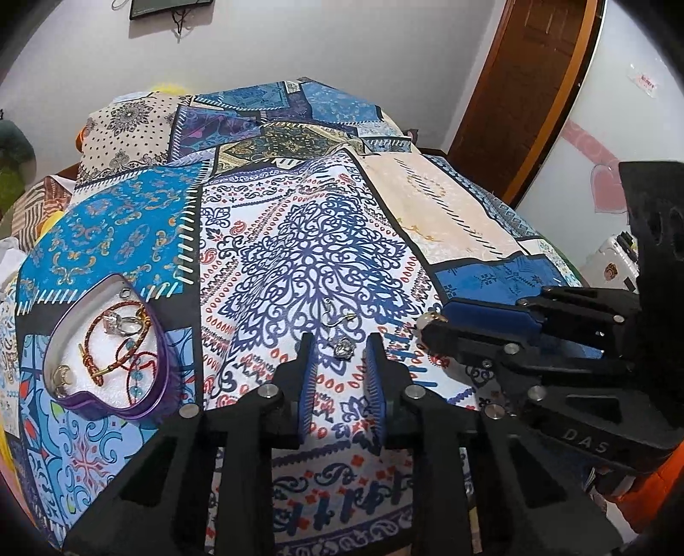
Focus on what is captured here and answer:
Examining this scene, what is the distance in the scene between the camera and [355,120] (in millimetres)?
590

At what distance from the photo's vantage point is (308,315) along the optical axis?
0.439ft

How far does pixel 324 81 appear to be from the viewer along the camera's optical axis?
3.959 feet

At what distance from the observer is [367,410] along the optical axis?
108 mm

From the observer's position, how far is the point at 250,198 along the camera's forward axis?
0.239m

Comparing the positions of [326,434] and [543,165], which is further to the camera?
[543,165]

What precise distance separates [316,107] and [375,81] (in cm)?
111.2

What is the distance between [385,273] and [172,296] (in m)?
0.155

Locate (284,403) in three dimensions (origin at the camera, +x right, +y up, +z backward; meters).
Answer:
(-0.019, -0.041, -0.076)

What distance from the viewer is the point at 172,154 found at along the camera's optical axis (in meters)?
0.381

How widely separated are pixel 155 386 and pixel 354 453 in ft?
0.333

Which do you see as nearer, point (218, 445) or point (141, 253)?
point (218, 445)

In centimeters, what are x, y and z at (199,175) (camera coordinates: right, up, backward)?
(-19.0, 13.3, -29.2)

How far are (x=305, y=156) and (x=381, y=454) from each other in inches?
14.16

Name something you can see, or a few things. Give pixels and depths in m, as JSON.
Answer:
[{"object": "small hooked earring", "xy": [337, 319], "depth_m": 0.136}, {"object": "purple heart-shaped tin", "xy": [160, 377], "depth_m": 0.104}, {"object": "wooden door", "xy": [521, 86], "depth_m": 1.124}, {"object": "small silver jewel", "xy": [342, 347], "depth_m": 0.128}]

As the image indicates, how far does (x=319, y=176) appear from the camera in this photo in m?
0.232

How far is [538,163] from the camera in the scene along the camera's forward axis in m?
0.863

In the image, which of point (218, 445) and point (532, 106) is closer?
point (218, 445)
